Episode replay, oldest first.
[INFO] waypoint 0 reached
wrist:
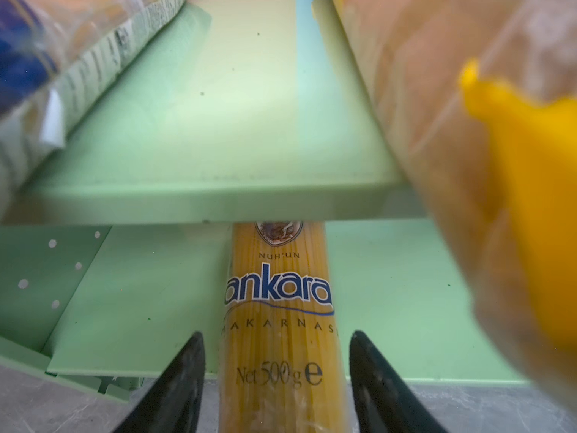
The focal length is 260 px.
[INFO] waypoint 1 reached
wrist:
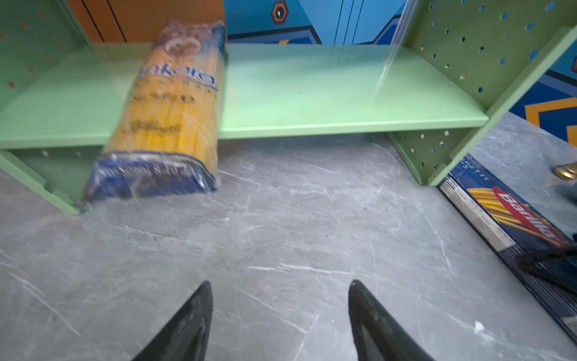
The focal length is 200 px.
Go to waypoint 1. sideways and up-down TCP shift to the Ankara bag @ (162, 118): Left by 0.080 m, up by 0.059 m
